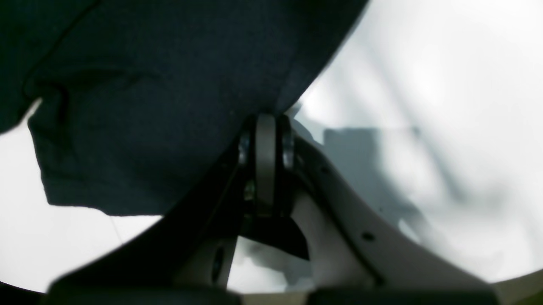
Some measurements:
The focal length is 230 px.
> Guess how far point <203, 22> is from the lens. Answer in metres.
Its depth is about 0.120 m.
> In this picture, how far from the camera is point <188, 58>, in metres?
0.125 m or so.
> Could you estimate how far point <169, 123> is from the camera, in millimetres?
Close to 131 mm.
